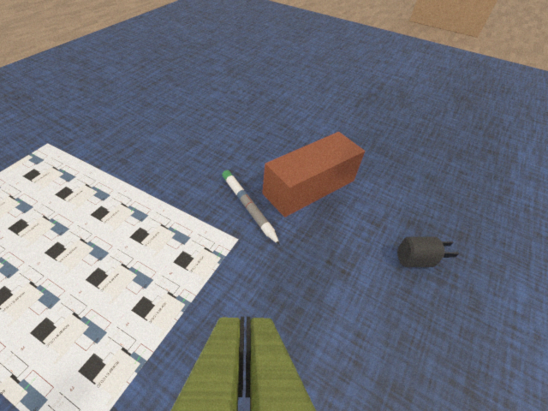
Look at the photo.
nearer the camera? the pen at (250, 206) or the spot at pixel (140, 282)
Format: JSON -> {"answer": "spot at pixel (140, 282)"}
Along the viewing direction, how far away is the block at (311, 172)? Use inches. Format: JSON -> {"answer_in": 13.7}
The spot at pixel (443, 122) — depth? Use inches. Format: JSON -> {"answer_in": 20.5}
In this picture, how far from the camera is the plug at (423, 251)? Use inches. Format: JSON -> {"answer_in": 12.4}
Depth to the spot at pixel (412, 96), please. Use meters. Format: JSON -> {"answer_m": 0.566}
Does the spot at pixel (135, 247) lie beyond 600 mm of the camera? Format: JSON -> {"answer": false}
